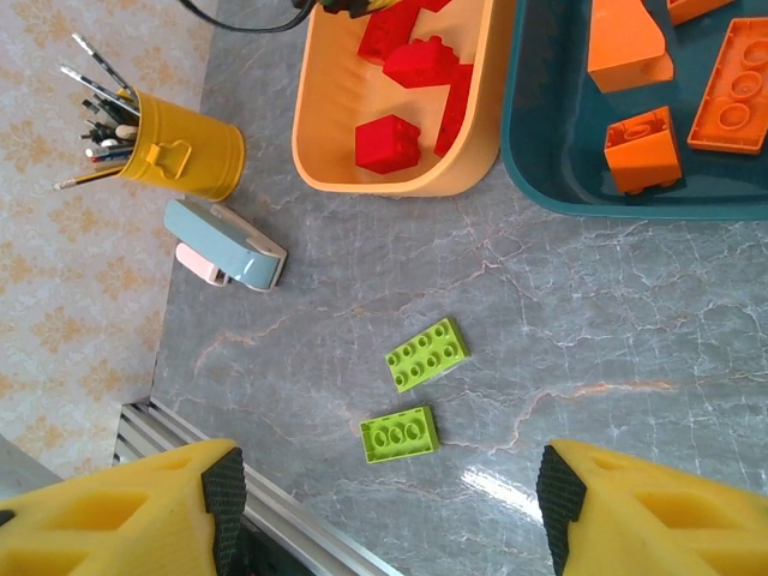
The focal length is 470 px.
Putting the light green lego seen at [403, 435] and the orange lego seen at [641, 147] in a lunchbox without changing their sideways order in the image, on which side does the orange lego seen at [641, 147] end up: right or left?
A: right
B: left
A: right
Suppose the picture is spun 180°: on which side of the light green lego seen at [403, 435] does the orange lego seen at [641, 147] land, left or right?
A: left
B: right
A: left
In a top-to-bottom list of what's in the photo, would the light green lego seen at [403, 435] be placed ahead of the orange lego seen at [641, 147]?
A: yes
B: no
B: no
